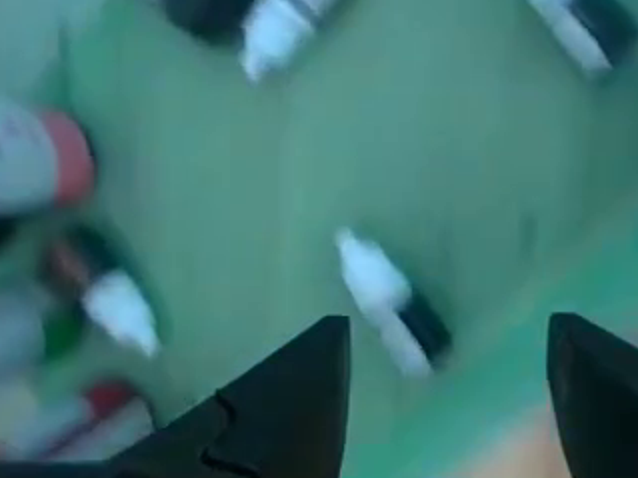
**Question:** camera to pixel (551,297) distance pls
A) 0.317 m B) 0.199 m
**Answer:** B) 0.199 m

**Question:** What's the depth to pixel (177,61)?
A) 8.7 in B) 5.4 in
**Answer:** A) 8.7 in

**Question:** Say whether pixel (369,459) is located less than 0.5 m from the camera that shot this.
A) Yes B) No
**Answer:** A) Yes

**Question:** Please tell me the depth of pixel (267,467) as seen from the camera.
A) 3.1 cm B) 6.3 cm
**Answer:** B) 6.3 cm

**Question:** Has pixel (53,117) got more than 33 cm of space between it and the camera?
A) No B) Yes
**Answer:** A) No

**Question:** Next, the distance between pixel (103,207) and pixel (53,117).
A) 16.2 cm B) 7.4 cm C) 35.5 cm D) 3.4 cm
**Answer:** D) 3.4 cm

